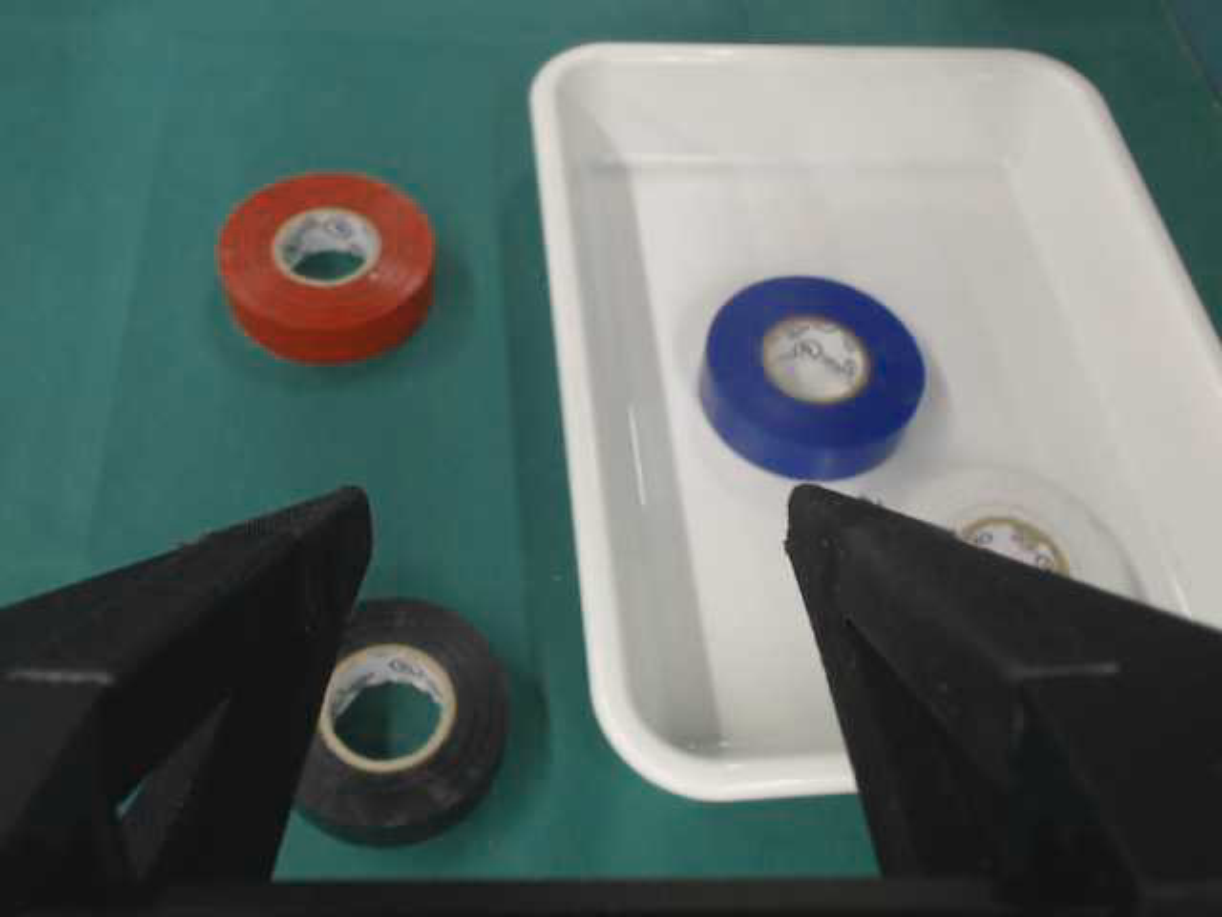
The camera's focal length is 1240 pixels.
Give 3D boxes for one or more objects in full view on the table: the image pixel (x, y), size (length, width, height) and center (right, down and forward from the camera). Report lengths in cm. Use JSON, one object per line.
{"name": "red tape roll", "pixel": [262, 245], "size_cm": [7.0, 6.9, 1.8], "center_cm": [-9.5, -6.4, 42.2]}

